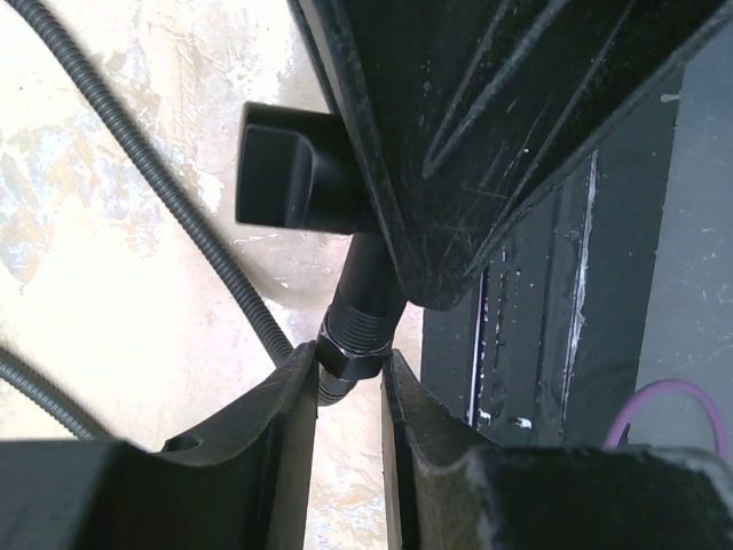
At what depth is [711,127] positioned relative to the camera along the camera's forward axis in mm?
275

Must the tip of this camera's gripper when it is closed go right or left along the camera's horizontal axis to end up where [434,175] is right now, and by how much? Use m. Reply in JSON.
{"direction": "right", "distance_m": 0.019}

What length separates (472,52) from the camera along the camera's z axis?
69 millimetres

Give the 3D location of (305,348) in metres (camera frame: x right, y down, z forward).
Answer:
(-0.021, 0.021, 0.135)

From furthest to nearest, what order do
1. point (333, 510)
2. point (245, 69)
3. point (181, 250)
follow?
point (333, 510) → point (181, 250) → point (245, 69)

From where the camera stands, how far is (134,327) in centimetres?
30.1

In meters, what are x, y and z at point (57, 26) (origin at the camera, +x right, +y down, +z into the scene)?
(-0.188, -0.149, 0.262)

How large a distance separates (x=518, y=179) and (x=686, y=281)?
0.904 feet

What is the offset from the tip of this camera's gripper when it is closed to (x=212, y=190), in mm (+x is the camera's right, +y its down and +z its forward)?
(-95, -81, 136)

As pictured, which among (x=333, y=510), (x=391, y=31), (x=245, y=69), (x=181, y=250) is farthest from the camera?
(x=333, y=510)

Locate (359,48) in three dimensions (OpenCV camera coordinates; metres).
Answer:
(-0.002, -0.033, 0.063)

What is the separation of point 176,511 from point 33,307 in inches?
12.77

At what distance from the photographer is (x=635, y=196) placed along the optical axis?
28.2 centimetres

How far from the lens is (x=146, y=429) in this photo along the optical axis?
0.32m

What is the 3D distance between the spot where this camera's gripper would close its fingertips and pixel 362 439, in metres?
0.19

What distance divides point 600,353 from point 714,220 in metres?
0.11

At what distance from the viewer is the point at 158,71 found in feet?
0.89

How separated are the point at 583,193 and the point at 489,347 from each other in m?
0.12

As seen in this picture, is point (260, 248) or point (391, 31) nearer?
point (391, 31)

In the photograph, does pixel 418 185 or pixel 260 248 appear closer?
pixel 418 185

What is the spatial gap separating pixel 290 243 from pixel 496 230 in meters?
0.21

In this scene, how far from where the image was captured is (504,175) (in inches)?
3.34

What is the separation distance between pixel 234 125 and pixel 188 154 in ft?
0.11

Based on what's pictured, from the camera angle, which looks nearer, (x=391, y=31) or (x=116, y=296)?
(x=391, y=31)

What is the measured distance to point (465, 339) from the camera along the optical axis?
0.31m

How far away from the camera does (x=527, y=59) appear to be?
71 millimetres

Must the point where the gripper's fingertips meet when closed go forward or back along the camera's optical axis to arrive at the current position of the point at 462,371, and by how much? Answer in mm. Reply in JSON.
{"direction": "forward", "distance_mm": 165}
